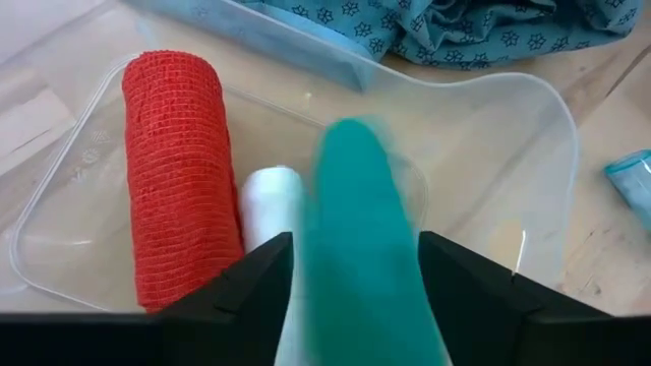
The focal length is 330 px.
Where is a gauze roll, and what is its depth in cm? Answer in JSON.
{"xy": [179, 174], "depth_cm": 11.4}
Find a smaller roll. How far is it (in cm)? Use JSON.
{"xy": [267, 207], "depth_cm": 12.9}
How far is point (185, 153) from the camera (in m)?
0.116
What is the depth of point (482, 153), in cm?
18.7
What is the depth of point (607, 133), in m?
0.202
